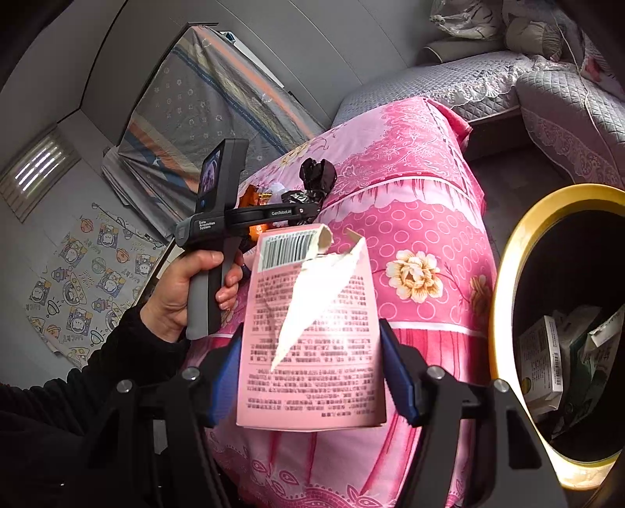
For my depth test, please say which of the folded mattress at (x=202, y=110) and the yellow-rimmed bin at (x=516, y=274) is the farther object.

the folded mattress

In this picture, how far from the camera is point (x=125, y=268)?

about 2.017 metres

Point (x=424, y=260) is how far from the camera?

about 0.189 metres

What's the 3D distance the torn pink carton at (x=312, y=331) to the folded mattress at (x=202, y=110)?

about 1.810 metres

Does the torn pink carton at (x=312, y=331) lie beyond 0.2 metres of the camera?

no

